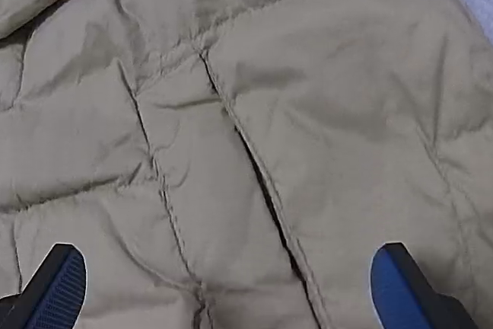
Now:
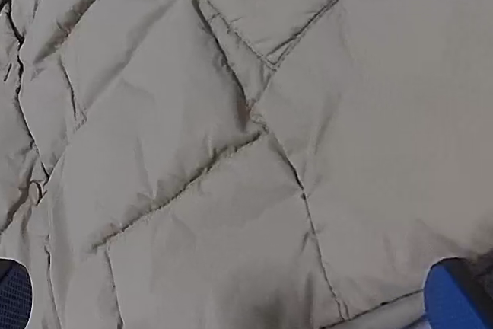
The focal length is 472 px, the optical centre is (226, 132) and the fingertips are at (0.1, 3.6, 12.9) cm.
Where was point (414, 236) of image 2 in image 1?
out of view
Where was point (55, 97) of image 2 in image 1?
[0, 271]
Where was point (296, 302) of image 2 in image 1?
out of view
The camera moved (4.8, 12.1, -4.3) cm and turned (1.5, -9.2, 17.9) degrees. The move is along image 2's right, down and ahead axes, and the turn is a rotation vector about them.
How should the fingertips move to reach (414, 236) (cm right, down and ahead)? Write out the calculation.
Same point in image 1: out of view, so can't triangulate
Estimated depth ≈ 11.9 cm
Right of the camera ≈ 5.1 cm
Down from the camera ≈ 2.8 cm
Offset = (right, down, depth) - fingertips = (5.1, 2.8, 11.9) - (0.1, 3.6, 12.9) = (5.0, -0.8, -1.0) cm
Between the fingers? maybe
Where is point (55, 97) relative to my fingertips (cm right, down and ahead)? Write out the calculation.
Same point in image 1: (0, 271)
Lens distortion: too large to triangulate
Estimated depth ≈ 26.2 cm
Right of the camera ≈ -10.0 cm
Down from the camera ≈ -2.0 cm
Offset = (right, down, depth) - fingertips = (-10.0, -2.0, 26.2) - (0.1, 3.6, 12.9) = (-10.1, -5.6, 13.3) cm
Between the fingers? no
